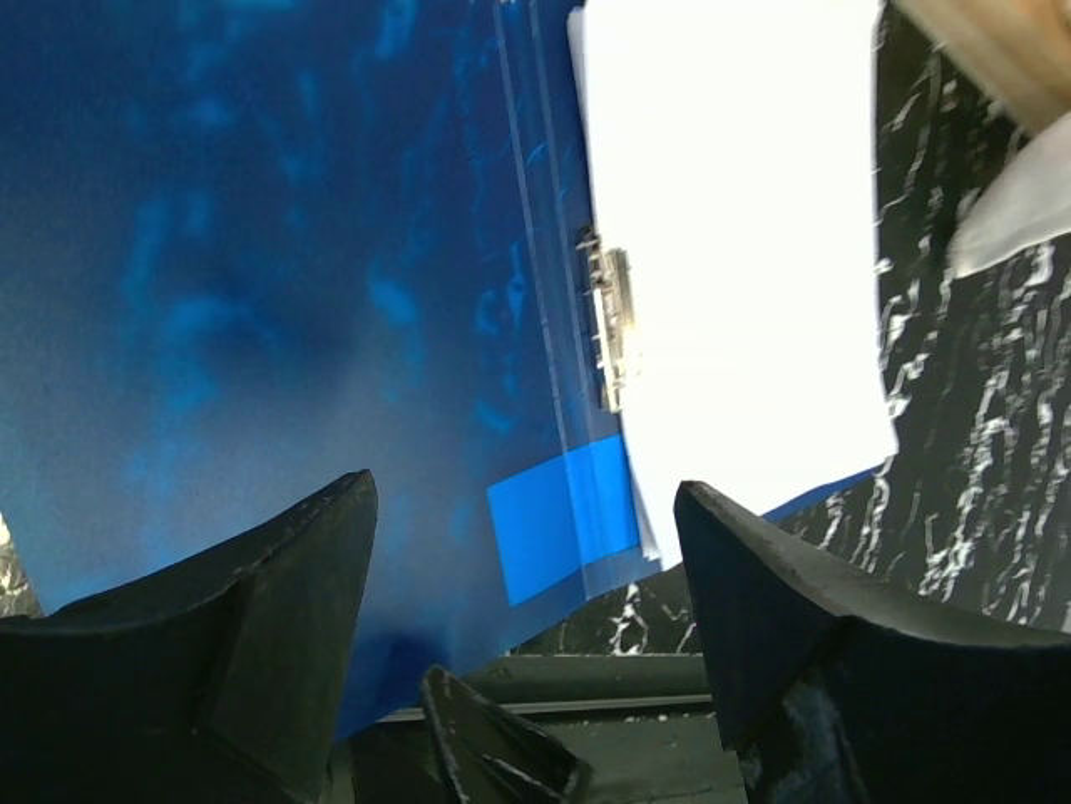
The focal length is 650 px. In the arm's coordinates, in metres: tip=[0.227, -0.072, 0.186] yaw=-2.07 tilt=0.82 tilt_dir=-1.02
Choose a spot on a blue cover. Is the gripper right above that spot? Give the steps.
Blue cover: at (292, 218)
Spot straight below the gripper: (356, 389)
Gap right in the picture: about -0.025 m
Gap up in the picture: about 0.074 m
Picture right, in the arm's axes = (cos(yaw), sin(yaw)) = (cos(-2.07), sin(-2.07)) = (-0.479, -0.878)
Picture up, in the arm's axes = (-sin(yaw), cos(yaw)) = (0.878, -0.479)
Move = gap right * picture right + gap up * picture up = -0.025 * (-0.479, -0.878) + 0.074 * (0.878, -0.479) = (0.077, -0.013) m
Goal = tip + move = (0.227, -0.072) + (0.077, -0.013) = (0.304, -0.085) m
Length of the move = sqrt(0.077^2 + (-0.013)^2) = 0.078 m
Lined up (within 0.02 m)? 0.078 >= 0.02, so no
